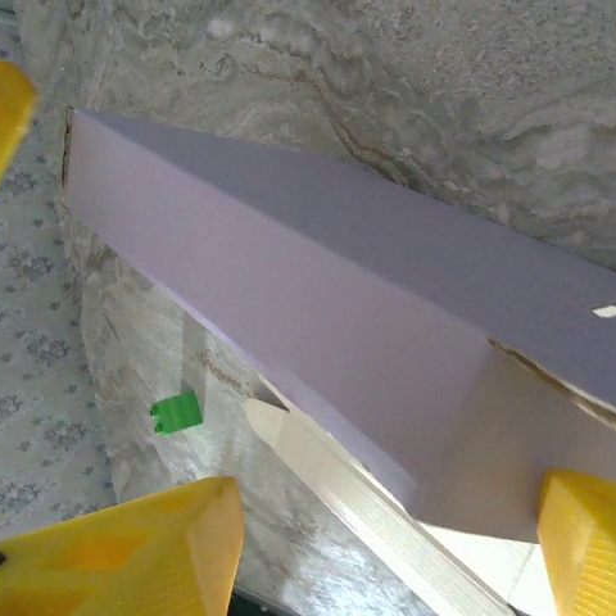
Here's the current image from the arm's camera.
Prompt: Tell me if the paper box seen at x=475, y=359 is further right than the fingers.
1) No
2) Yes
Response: 2

